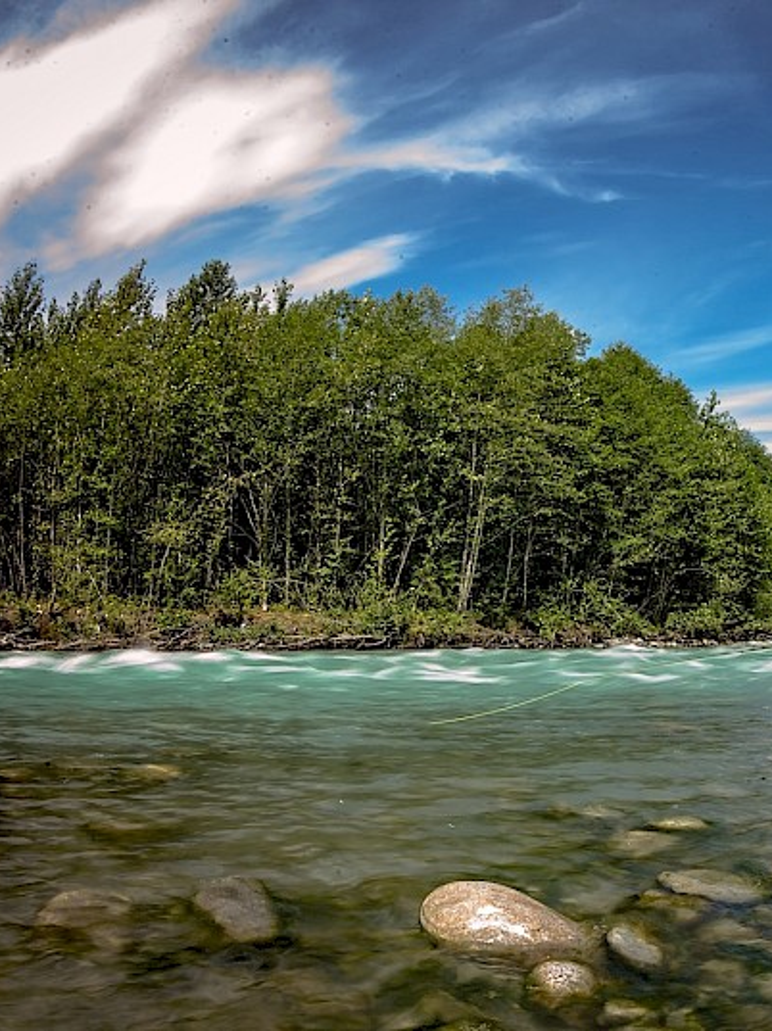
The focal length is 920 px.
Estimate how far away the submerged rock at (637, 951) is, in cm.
480.3
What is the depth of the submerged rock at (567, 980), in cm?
430.9
